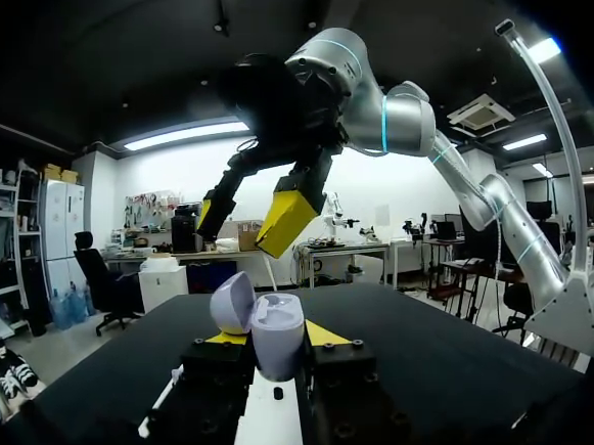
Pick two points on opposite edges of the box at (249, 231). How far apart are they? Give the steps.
True span ≈ 32.8 cm
Edge pixels: (249, 221), (249, 250)
Apparent span = 250 - 221 = 29 px
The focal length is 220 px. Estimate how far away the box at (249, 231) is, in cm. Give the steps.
Depth = focal length × true span / apparent span = 220 × 32.8 / 29 = 248.8 cm
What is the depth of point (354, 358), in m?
0.07
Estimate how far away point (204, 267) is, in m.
2.64
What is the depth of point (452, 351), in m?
0.22
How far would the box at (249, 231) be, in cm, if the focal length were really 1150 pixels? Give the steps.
Depth = focal length × true span / apparent span = 1150 × 32.8 / 29 = 1300.7 cm
